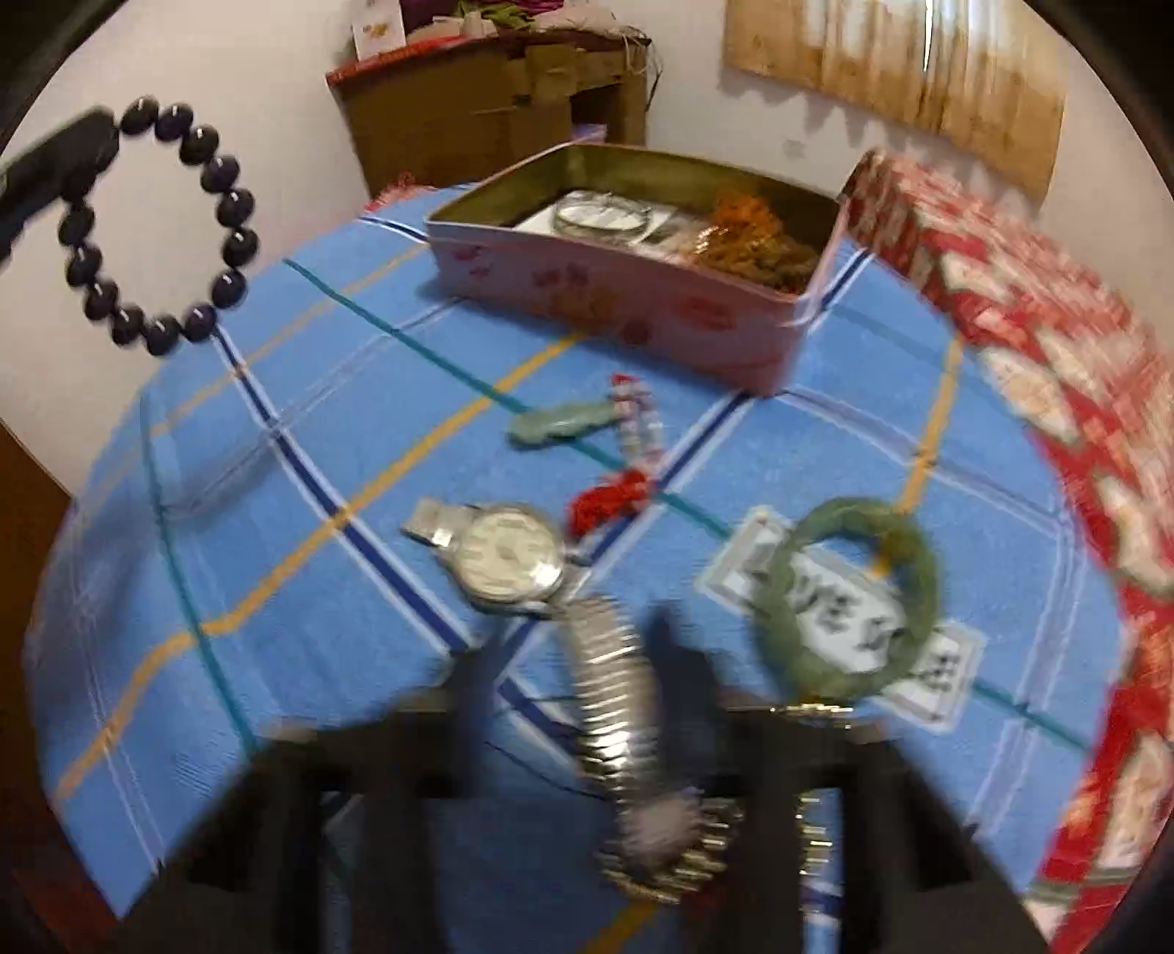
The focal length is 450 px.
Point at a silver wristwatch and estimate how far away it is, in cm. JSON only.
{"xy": [507, 558], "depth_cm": 12.8}
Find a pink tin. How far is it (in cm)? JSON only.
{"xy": [715, 323], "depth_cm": 14.8}
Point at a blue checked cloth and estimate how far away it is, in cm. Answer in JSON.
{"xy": [246, 501], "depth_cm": 14.8}
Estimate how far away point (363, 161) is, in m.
0.96
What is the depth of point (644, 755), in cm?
8.2
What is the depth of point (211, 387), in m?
0.19
